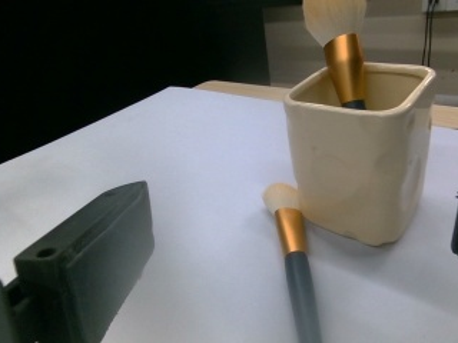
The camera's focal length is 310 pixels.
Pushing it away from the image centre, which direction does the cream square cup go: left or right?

Right

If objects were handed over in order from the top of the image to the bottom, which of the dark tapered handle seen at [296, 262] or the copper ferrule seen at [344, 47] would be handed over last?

The dark tapered handle

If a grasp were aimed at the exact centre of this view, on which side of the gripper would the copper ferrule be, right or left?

Right

